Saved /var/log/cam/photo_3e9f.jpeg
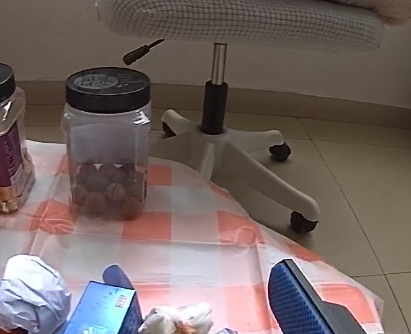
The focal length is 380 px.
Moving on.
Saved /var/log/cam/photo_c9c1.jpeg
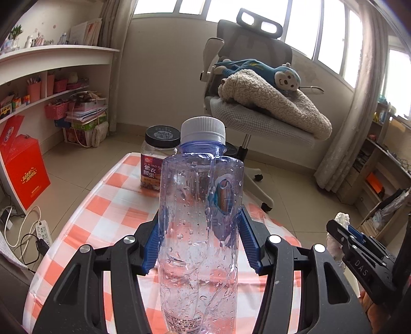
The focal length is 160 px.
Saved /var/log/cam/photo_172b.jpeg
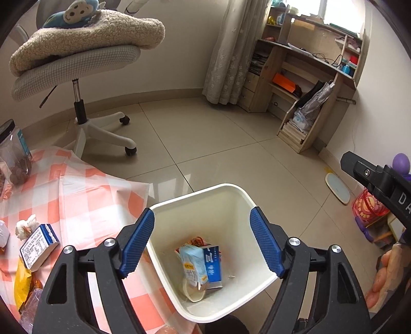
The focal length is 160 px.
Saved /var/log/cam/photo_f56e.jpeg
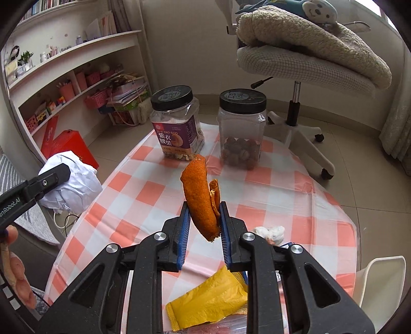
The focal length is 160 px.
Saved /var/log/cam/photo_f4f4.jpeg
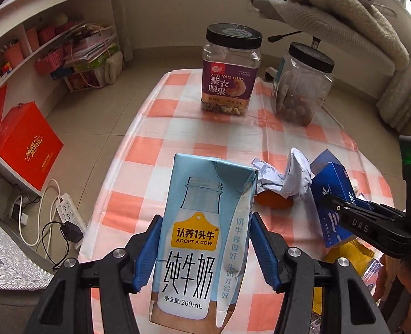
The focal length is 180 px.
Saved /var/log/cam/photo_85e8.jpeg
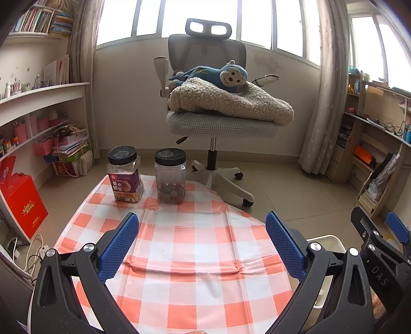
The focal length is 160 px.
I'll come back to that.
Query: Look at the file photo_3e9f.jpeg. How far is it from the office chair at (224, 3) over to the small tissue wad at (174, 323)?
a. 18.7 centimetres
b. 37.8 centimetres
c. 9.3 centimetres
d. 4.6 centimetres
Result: b.
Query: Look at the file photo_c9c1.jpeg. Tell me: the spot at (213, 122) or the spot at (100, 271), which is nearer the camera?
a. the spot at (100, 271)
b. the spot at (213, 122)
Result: a.
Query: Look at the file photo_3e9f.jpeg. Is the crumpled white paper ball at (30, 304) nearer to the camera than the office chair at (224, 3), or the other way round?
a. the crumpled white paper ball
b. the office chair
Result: a.
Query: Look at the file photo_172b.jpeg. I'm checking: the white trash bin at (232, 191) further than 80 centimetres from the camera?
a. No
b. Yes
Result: a.
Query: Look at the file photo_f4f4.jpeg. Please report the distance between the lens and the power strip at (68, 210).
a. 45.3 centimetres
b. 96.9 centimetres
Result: a.
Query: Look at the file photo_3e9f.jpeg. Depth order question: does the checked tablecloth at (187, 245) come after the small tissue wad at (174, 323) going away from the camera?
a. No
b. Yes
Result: b.
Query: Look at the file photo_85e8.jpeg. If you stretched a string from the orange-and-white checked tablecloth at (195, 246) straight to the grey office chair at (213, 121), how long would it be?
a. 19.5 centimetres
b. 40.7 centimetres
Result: b.
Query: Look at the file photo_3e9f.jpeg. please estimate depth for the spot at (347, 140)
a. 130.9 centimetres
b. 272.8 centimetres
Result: a.
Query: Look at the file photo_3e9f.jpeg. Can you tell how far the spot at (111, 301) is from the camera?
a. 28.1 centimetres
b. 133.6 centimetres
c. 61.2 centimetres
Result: a.
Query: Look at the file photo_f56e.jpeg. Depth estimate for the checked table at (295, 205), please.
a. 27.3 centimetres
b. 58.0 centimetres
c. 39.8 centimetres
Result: a.
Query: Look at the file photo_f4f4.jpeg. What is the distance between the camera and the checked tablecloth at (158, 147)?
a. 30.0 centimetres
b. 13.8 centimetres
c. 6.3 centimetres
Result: a.
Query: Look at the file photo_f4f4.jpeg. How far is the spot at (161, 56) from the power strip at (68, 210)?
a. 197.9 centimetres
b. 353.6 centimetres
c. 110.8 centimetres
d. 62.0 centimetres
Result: c.
